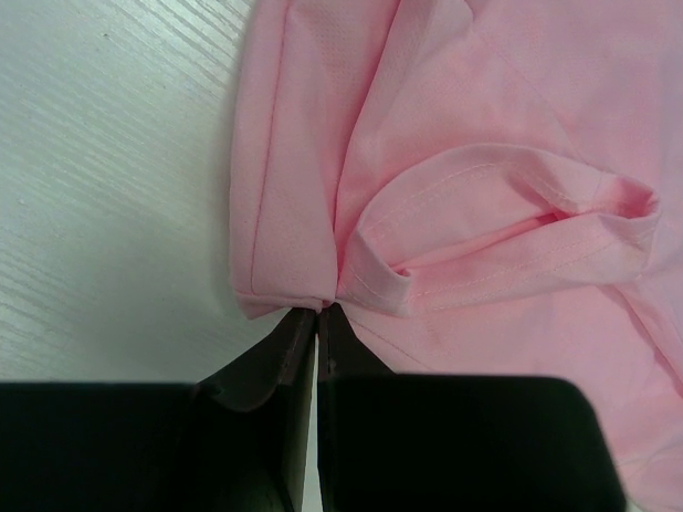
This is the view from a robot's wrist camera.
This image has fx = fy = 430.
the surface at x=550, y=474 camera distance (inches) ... 1
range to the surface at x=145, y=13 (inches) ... 5
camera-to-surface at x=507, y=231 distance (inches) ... 7
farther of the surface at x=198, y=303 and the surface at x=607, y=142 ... surface at x=607, y=142
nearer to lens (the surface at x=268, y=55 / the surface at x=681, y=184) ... surface at x=268, y=55
